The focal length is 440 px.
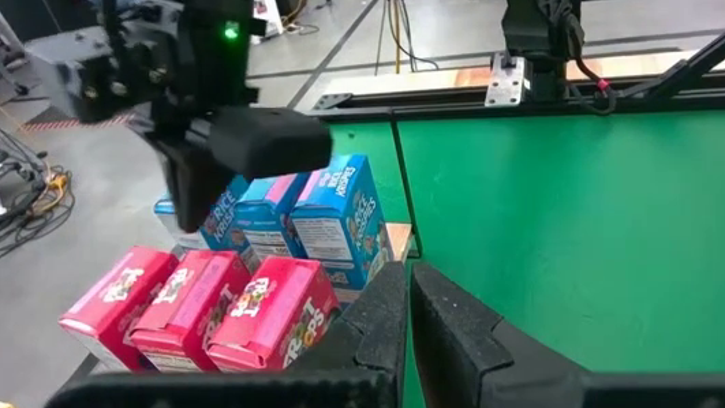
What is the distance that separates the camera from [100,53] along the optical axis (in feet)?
0.675

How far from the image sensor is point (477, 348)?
0.064 meters

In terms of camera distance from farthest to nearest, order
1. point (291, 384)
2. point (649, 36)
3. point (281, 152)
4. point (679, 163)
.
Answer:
point (649, 36)
point (679, 163)
point (281, 152)
point (291, 384)

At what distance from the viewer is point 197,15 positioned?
0.233m

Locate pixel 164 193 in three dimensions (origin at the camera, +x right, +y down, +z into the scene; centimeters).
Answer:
(-108.5, -6.0, 242.8)

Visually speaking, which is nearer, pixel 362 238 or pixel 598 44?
pixel 362 238

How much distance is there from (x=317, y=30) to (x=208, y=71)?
3.978m

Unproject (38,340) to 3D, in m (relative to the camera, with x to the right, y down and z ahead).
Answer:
(-1.312, 0.553, 1.789)

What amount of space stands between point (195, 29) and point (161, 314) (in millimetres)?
167

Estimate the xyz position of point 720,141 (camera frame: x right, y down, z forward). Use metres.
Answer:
(0.416, -0.073, 0.505)

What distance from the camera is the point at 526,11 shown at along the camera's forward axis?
1.743 feet

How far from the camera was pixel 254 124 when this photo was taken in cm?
21.7

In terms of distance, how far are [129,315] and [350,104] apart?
57.0 cm

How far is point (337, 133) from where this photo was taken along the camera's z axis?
2.396ft

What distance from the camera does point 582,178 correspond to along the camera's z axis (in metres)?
0.515

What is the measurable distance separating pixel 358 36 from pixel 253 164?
362.6 centimetres

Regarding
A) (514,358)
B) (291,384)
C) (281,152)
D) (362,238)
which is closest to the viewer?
(291,384)

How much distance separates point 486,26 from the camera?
308.1 centimetres

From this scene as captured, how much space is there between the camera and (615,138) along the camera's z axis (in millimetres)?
554

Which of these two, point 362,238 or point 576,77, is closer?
point 362,238

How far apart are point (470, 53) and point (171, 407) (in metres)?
3.043

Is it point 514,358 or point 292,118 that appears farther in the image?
point 292,118

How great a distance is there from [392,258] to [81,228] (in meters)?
2.489
